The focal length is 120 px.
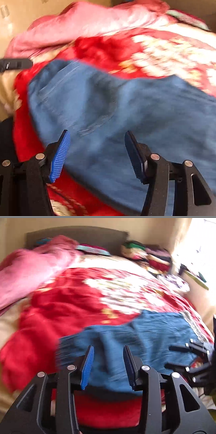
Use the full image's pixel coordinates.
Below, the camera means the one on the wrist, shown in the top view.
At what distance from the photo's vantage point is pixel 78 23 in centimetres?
42.1

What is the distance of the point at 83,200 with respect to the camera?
12.8 cm

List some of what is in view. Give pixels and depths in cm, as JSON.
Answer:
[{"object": "pants", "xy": [138, 123], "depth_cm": 16.4}]

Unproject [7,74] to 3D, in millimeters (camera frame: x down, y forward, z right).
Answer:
(-144, 387, -446)

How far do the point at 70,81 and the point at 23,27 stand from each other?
2218 mm

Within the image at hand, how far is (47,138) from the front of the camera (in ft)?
0.513

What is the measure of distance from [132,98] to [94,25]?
47.4 centimetres

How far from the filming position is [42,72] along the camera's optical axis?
0.214 metres

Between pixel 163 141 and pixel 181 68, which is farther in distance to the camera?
pixel 181 68

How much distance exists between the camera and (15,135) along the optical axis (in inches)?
7.24

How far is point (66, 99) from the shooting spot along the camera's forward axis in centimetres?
18.8

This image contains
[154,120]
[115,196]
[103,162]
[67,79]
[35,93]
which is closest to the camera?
[115,196]

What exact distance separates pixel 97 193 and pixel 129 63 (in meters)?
0.269

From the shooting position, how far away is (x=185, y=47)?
350 mm

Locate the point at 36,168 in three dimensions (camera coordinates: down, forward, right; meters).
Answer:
(0.039, 0.058, -0.043)

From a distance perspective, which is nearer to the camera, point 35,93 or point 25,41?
point 35,93

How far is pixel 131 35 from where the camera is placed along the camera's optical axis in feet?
1.531

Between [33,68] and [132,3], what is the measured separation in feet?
5.235
